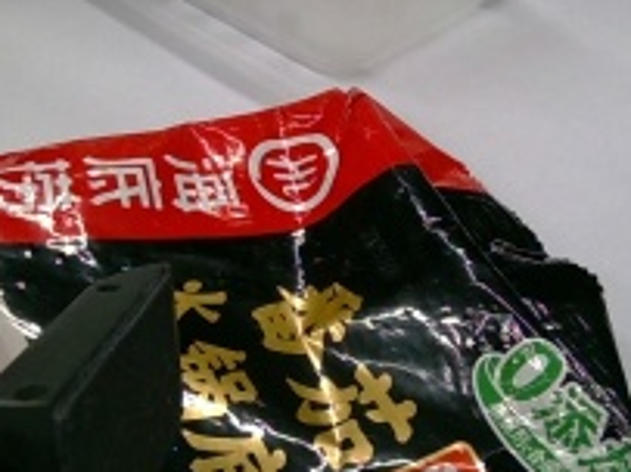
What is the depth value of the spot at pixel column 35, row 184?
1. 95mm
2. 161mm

2

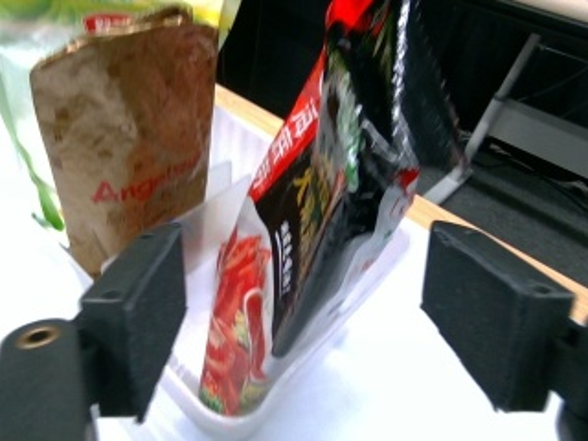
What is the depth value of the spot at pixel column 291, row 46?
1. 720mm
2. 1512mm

2

